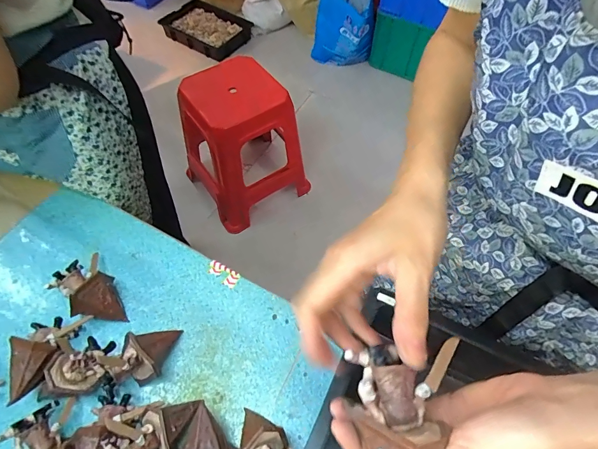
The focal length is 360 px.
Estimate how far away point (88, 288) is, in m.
0.460
